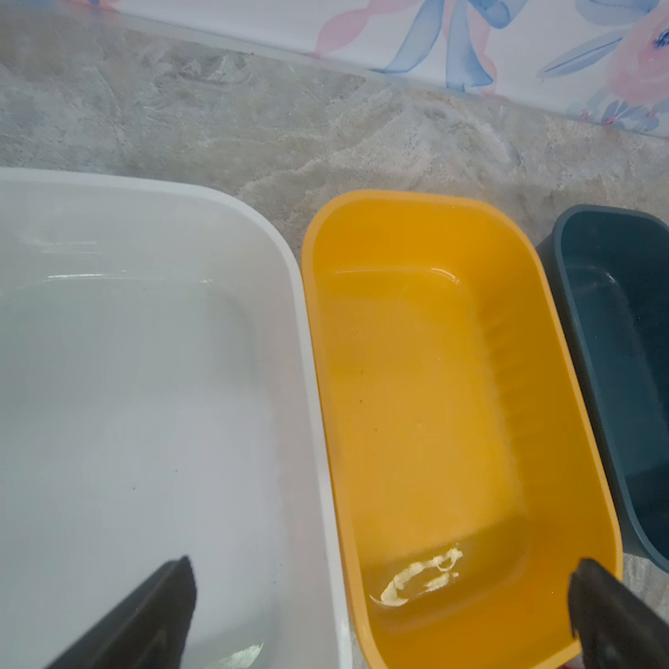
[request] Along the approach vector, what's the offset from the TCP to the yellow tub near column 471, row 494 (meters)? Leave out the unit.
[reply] 0.14
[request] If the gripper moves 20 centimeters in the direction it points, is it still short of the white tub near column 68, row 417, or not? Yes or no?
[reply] no
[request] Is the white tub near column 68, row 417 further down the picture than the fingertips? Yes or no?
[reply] no
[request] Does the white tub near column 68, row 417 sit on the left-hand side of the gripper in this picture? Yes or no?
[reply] yes
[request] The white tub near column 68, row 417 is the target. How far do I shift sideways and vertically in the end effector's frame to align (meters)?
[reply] 0.15 left, 0.03 down
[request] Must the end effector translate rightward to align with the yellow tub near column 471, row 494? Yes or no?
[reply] yes
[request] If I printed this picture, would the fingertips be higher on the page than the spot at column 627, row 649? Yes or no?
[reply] yes
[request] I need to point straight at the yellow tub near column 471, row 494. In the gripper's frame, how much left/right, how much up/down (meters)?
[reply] 0.06 right, 0.12 down
